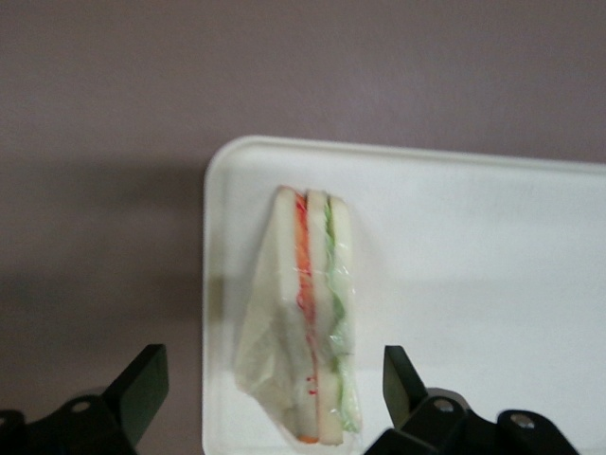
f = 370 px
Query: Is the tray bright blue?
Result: No, it's white.
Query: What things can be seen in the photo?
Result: A wrapped sandwich, a tray, a plain brownish-grey surface and two black gripper fingers are in view.
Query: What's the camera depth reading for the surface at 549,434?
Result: Approximately 9.1 cm.
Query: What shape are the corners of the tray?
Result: Rounded.
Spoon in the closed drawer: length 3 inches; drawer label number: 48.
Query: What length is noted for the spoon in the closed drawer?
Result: The spoon's length is noted as 3 inches.
